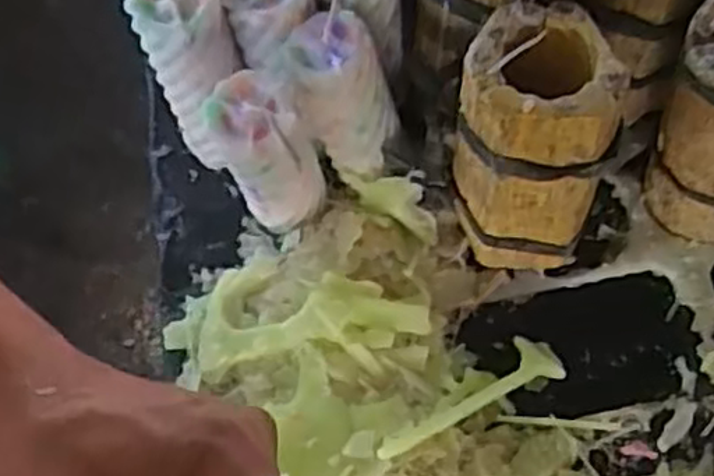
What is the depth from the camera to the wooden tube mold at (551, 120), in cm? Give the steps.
Opposite edges: (554, 2), (525, 270)
Actual size across the line of sight: about 16.5 cm
Apparent size = sqrt((554 - 525)^2 + (270 - 2)^2) = 270 px
Focal length: about 920 px
Depth = focal length * actual size / apparent size = 920 * 16.5 / 270 = 56.2 cm
